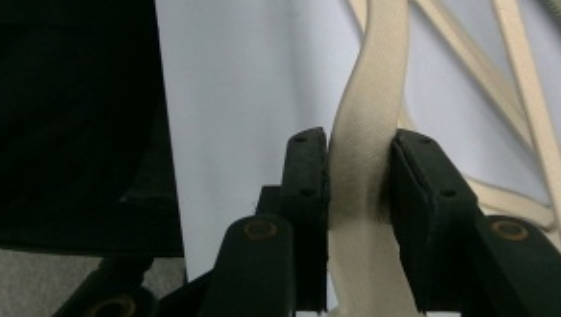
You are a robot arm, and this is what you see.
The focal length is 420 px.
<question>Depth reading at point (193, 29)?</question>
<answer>218 mm</answer>
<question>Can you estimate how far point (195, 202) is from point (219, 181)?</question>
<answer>19 mm</answer>
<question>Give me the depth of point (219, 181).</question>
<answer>231 mm</answer>
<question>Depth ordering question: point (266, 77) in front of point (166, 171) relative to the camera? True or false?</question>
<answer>true</answer>
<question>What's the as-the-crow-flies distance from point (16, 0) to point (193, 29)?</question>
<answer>100 mm</answer>
